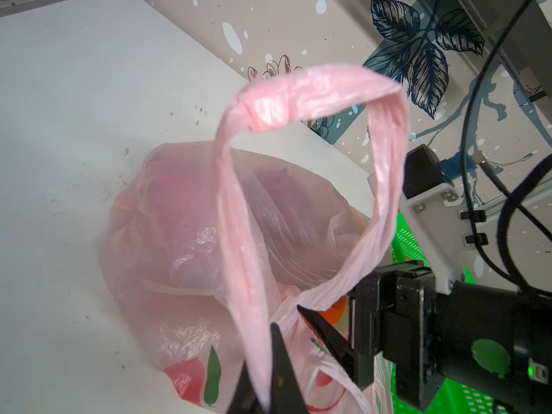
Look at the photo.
Prompt: Estimate how far from the lens point column 104, row 167 is. Use centimetres. Answer in JSON.
Response: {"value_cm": 24.1}

Prompt: From point column 95, row 258, how far is point column 437, row 141, in centimetres? Answer in JSON.
Response: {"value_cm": 82.5}

Prompt: How far is point column 253, row 343 to point column 260, row 37, in centimetres? Answer in JSON.
Response: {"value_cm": 60.0}

Prompt: does the camera sit more than 80 cm from point column 419, row 61
Answer in JSON.
Response: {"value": false}

Prompt: From where the camera sits, does point column 253, row 343 lie nearer than point column 476, row 387? Answer in JSON.
Response: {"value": true}

